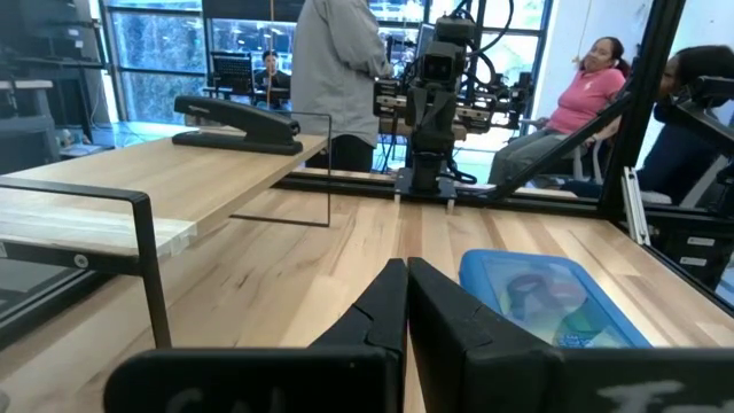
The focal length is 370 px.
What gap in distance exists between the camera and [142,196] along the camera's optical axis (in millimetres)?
187

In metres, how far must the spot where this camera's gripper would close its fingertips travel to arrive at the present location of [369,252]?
0.433

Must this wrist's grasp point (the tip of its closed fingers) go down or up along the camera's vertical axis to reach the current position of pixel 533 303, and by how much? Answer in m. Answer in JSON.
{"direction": "down", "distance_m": 0.076}

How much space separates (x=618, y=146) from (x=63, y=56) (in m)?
4.257

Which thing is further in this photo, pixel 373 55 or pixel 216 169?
pixel 373 55

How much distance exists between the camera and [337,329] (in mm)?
65

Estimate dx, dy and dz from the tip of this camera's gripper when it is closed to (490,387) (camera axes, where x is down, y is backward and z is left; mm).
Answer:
(4, 61, -6)

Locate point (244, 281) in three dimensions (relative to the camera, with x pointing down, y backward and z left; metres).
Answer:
(0.087, -0.450, 0.153)

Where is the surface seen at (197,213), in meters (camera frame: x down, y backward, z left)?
(0.003, -0.258, 0.120)

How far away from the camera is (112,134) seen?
12.907 feet

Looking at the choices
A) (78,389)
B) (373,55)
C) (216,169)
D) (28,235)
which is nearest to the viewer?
(28,235)

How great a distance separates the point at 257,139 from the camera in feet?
1.441

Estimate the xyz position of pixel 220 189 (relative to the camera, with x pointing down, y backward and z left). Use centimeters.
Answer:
(-1.7, -31.0, 12.5)

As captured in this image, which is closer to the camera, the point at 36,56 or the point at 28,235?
the point at 28,235

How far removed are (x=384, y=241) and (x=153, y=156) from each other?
0.334m

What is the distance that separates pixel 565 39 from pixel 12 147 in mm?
5088

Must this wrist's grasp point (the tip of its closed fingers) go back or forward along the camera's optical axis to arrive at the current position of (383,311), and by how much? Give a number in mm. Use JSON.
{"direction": "back", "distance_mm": 38}

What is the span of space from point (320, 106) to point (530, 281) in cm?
135.3

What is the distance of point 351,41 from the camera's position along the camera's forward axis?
1491 millimetres

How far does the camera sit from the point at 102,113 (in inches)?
150.63

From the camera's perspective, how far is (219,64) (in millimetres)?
3937

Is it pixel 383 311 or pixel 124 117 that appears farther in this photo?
pixel 124 117

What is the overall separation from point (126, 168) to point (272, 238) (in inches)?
9.83

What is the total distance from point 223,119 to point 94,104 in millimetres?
4248

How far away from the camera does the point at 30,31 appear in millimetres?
2987

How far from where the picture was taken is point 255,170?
1.207ft

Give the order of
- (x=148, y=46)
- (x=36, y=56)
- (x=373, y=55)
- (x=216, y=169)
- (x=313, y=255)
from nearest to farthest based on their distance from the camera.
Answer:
(x=216, y=169) < (x=313, y=255) < (x=373, y=55) < (x=36, y=56) < (x=148, y=46)
